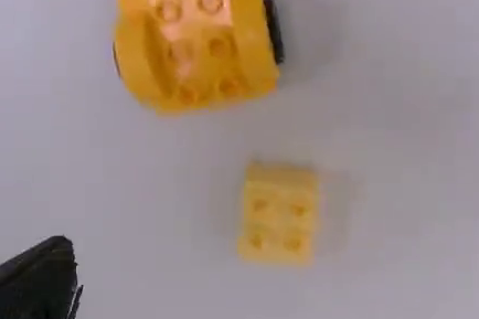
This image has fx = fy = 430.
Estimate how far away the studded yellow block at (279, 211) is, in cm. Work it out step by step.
Actual size ≈ 4.3 cm
Edges: (274, 263), (285, 163)
Size in the image = sqrt((285 - 274)^2 + (263 - 163)^2) = 101 px
Distance from the camera = focal length * actual size / size in the image = 430 * 4.3 / 101 = 18.3 cm
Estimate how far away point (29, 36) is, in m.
0.18
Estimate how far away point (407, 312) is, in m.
0.22
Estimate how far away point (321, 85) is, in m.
0.18
